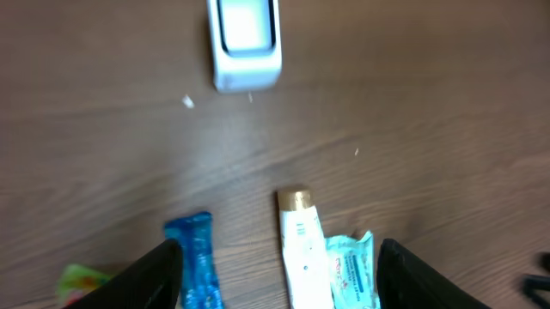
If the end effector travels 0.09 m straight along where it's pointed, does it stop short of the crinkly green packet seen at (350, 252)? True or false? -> true
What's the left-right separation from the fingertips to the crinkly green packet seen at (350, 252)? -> 0.109 m right
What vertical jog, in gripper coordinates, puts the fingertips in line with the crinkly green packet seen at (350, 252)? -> 0.237 m down
